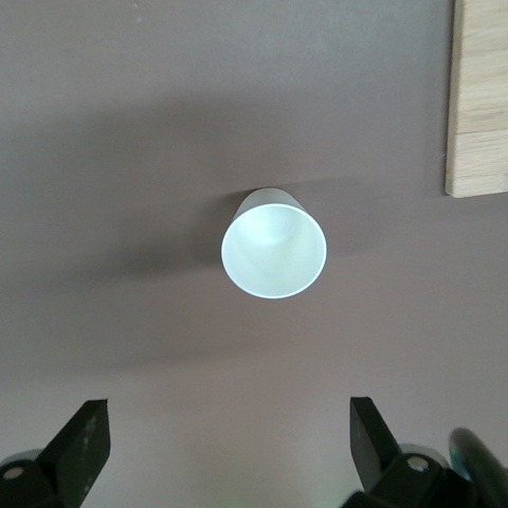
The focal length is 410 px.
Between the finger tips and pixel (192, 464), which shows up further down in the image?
pixel (192, 464)
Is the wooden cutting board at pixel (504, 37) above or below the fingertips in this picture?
above
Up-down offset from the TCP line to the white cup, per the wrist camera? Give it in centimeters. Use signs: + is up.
4.2
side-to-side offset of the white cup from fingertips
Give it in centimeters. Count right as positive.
2.9
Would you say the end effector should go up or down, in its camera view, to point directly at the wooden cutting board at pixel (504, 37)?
up
